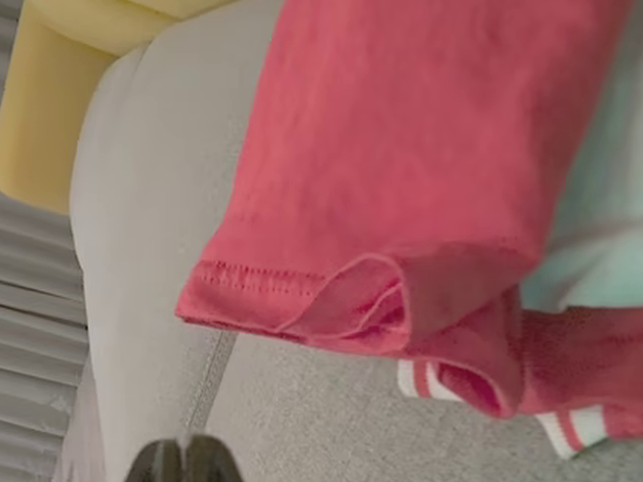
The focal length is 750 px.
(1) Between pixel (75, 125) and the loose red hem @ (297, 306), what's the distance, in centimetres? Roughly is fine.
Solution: 273
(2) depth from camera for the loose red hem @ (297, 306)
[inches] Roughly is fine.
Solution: 7
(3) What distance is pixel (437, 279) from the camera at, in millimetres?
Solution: 139
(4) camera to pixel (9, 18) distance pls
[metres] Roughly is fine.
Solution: 3.38
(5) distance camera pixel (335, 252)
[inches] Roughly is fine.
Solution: 7
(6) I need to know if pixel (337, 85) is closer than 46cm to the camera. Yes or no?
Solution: Yes.
